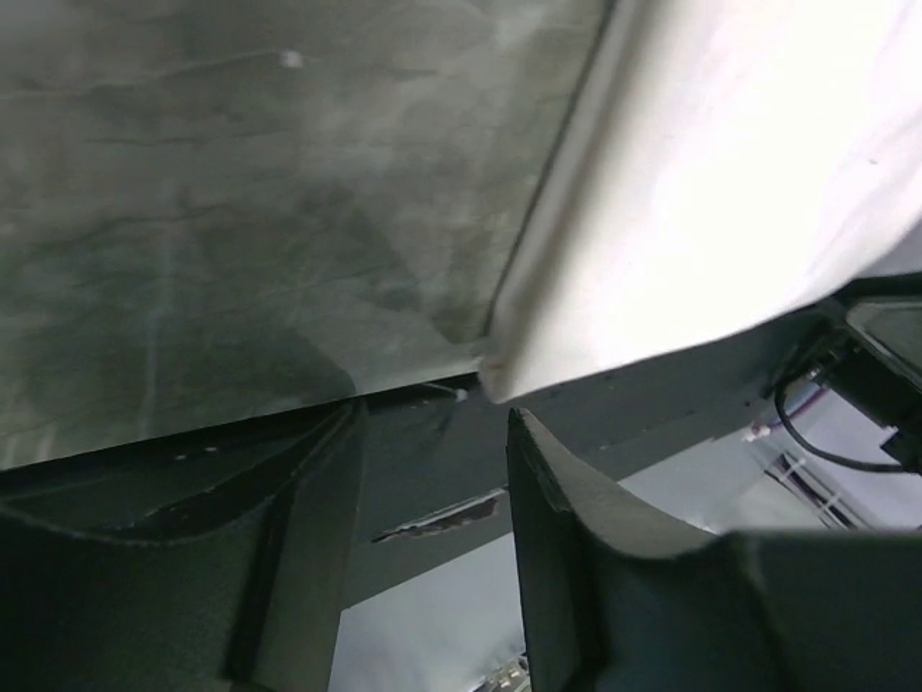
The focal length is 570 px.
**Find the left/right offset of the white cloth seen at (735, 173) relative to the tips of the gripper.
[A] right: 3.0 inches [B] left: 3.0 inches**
[A]

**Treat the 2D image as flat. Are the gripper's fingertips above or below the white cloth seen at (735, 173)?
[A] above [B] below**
[B]

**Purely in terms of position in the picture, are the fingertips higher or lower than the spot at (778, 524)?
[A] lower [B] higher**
[B]

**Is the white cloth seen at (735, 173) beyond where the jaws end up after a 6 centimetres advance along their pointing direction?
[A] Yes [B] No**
[B]

